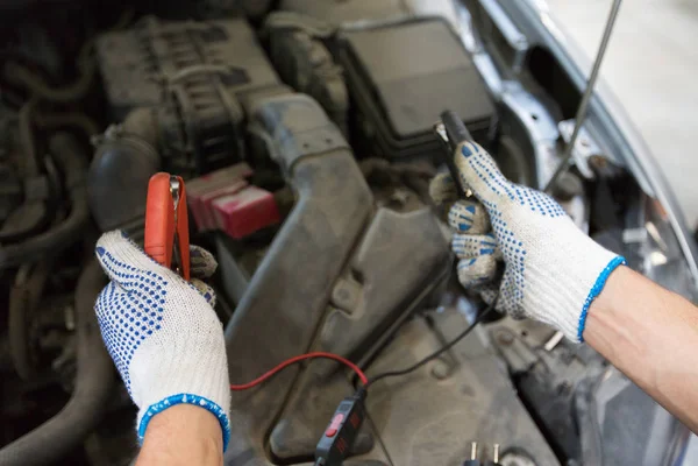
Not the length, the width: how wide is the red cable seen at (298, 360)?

about 0.4 cm

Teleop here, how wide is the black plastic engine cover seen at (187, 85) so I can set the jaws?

about 20.3 cm

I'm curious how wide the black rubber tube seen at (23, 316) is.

about 2.5 cm

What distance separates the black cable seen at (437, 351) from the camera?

about 71.9 cm

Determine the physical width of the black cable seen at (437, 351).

about 0.6 cm

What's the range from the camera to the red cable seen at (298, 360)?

about 69.6 cm

